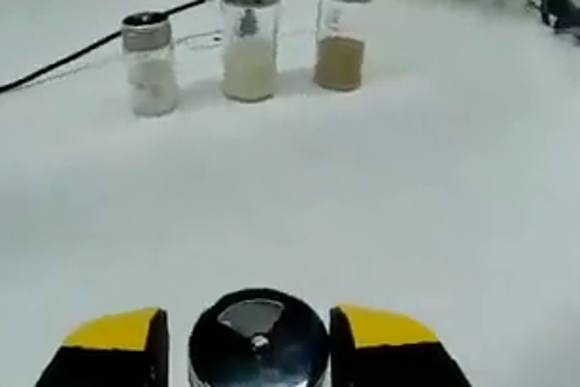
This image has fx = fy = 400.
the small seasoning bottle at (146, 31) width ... 4.2 centimeters
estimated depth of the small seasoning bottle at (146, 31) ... 32.1 centimeters
